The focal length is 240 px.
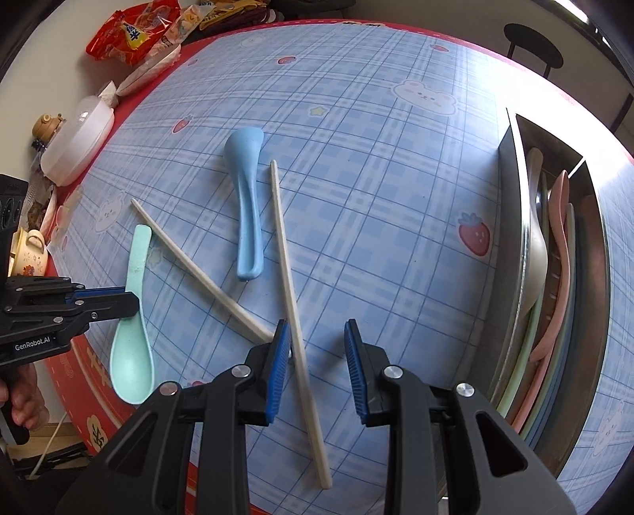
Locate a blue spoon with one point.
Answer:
(246, 206)

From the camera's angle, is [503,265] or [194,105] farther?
[194,105]

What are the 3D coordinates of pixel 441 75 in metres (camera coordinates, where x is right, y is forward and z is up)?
(0.146, 0.190, 0.218)

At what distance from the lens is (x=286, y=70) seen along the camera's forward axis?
8.99 inches

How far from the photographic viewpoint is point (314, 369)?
12.8cm

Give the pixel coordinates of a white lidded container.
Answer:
(79, 138)

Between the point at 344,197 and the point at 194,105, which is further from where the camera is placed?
the point at 194,105

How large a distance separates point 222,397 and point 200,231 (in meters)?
0.14

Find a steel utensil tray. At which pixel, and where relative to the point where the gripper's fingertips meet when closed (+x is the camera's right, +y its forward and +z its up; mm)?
(511, 237), offset (113, -22, 51)

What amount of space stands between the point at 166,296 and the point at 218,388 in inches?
4.88

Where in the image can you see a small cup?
(31, 246)

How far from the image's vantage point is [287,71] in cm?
22.7

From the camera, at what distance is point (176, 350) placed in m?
0.14

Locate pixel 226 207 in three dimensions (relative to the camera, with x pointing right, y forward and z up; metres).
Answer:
(-0.067, 0.173, 0.042)

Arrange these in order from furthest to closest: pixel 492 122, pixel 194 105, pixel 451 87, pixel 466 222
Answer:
pixel 194 105 → pixel 451 87 → pixel 492 122 → pixel 466 222

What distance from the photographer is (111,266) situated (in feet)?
0.60

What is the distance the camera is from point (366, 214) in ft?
0.49

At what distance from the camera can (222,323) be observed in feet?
0.48

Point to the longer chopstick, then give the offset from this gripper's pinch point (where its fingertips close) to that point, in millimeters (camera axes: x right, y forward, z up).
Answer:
[287,253], offset (-18, 21, 42)

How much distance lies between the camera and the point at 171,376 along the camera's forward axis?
0.14 metres

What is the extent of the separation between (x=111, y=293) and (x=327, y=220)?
16.2 centimetres

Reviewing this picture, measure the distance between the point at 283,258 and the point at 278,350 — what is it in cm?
6.6
